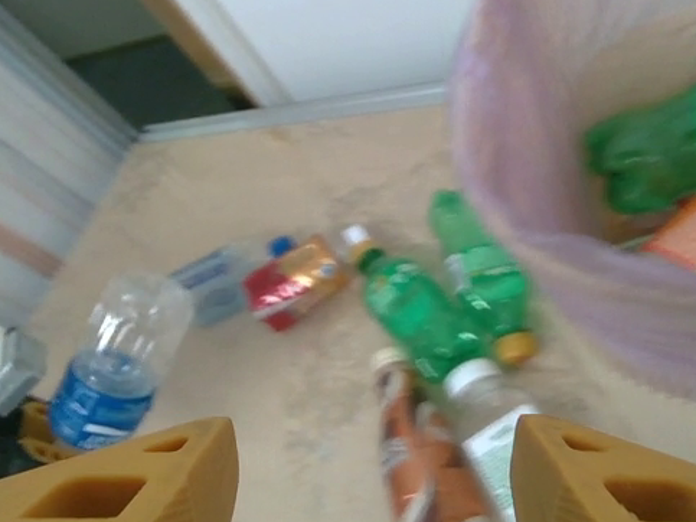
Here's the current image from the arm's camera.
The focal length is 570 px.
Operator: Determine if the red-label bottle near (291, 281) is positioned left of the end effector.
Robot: Yes
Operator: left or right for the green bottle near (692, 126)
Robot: right
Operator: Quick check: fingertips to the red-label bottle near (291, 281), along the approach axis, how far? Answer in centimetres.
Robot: 38.9
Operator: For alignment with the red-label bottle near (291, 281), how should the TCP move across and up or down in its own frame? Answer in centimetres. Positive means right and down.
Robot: [-8.0, 20.6]
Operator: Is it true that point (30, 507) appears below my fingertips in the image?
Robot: Yes
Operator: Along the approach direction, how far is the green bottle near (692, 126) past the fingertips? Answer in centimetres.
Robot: 23.0
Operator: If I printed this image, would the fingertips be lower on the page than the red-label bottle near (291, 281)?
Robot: Yes
